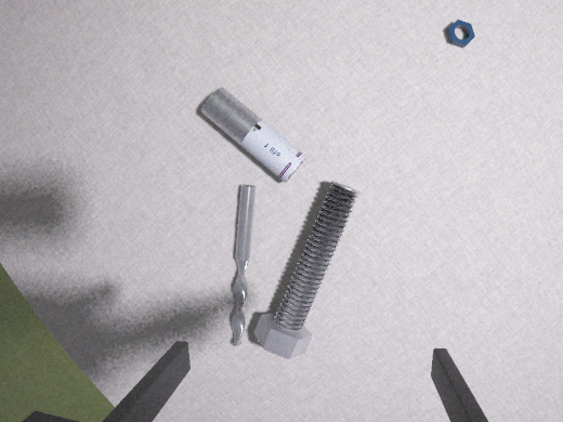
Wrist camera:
What depth does the camera see the battery seen at x=253, y=133 at?
A) 15.9 cm
B) 26.5 cm
C) 9.5 cm
D) 44.2 cm
Answer: B
How far is the bolt seen at x=306, y=278 from me, looking through this camera?
A) 54.6 cm
B) 6.6 cm
C) 13.4 cm
D) 27.0 cm
Answer: D
Does the nut seen at x=466, y=28 appear closer to the camera than pixel x=106, y=262 in this picture?
A) No
B) Yes
Answer: B
Could you check if pixel x=211, y=13 is closer to the camera than 70 cm?
A) Yes
B) No
Answer: A
What's the depth of pixel x=107, y=116 in this frame?
A) 29.5 cm
B) 20.9 cm
C) 14.7 cm
D) 41.8 cm
Answer: A
dist the bolt seen at x=306, y=278 to the nut seen at x=466, y=28?
A) 19.4 cm
B) 10.6 cm
Answer: A
From this vantage point, how far off is pixel x=128, y=166?
A) 29.7 cm
B) 141.4 cm
C) 50.0 cm
D) 84.1 cm
Answer: A
